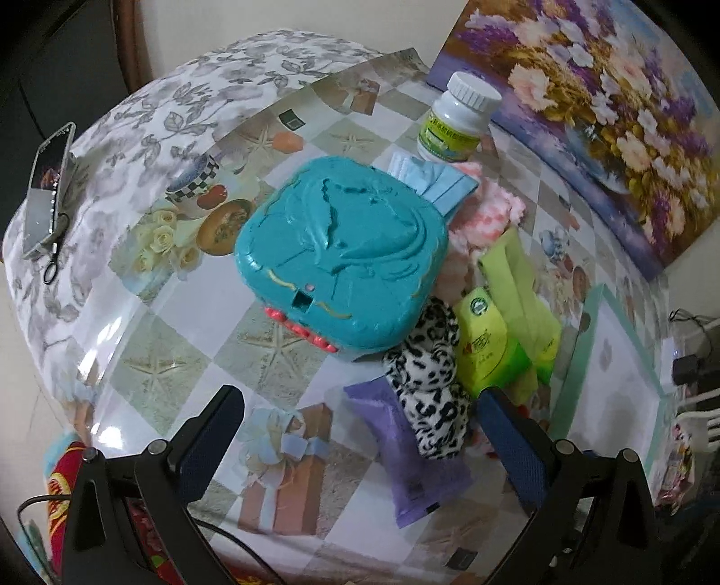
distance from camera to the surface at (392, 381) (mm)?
135 mm
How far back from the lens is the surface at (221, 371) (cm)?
16 cm
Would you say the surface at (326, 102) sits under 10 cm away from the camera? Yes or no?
no
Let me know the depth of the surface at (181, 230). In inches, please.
7 in
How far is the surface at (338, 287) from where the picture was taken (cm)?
10 cm
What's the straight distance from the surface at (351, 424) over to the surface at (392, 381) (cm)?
5 cm
